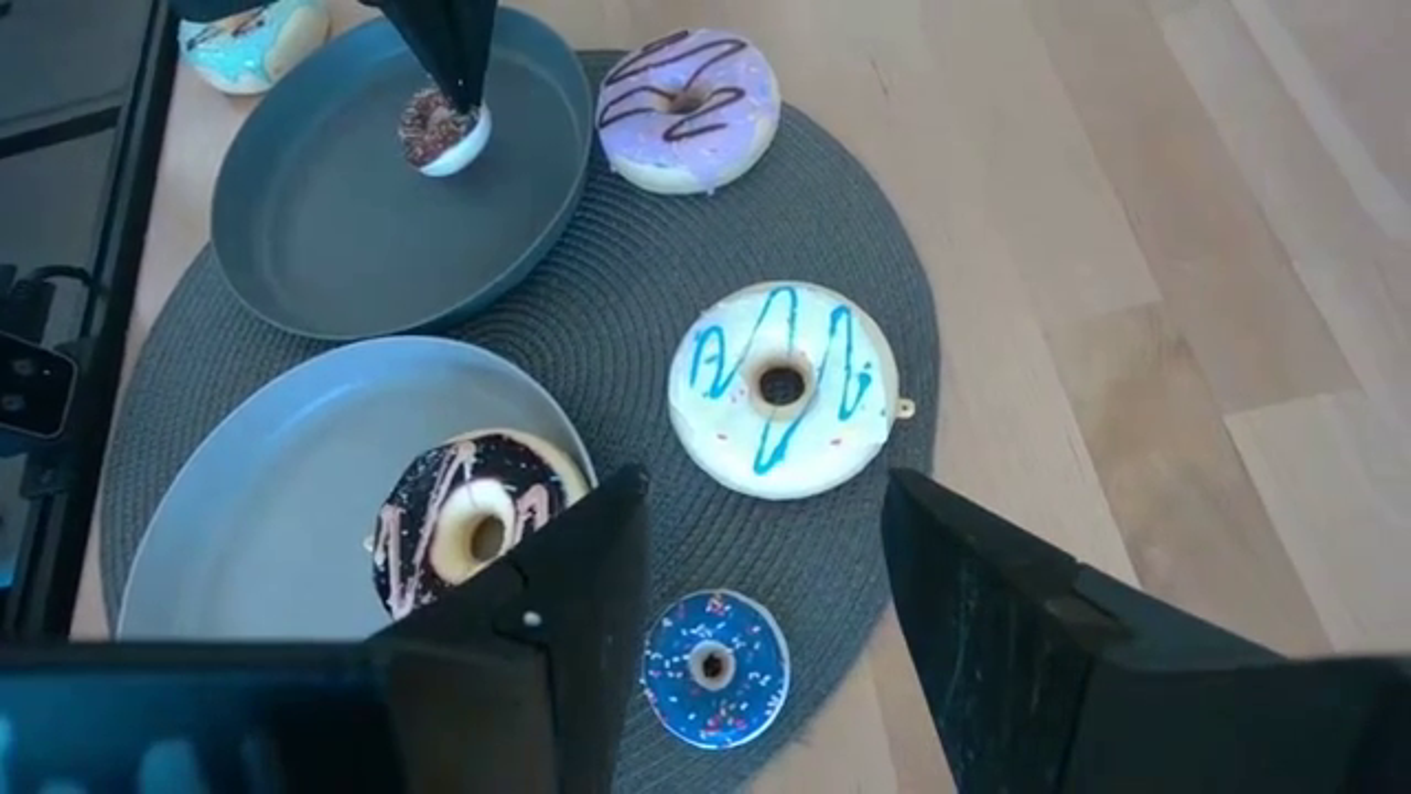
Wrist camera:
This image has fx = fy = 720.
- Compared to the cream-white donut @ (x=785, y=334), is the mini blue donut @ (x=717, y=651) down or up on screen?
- Down.
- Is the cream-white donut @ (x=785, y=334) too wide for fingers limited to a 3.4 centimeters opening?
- Yes.
